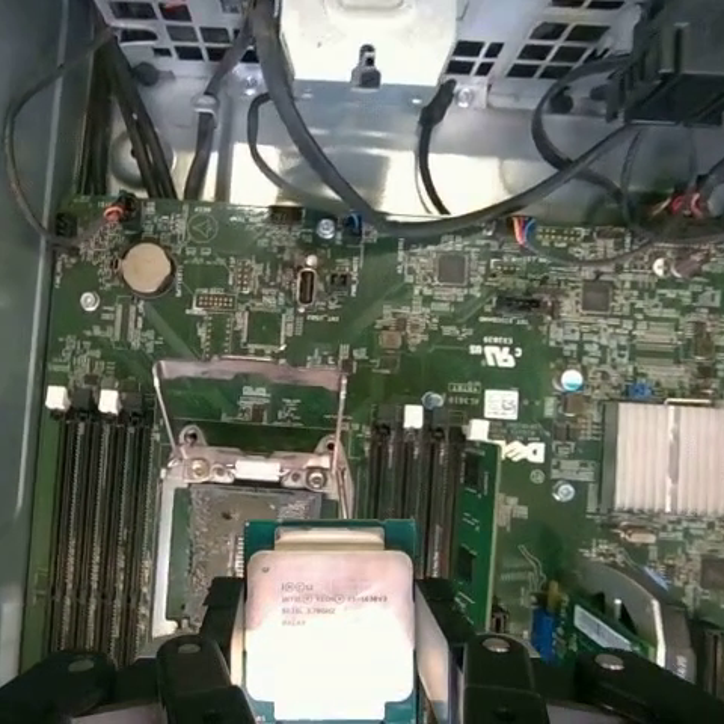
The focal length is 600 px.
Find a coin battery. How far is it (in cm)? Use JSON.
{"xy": [144, 267], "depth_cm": 23.9}
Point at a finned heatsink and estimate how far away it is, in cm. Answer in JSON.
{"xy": [667, 459], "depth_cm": 22.4}
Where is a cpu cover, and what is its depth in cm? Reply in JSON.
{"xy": [257, 469], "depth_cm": 22.9}
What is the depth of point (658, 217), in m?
0.233
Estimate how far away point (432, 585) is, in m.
0.147
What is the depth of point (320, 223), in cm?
24.2
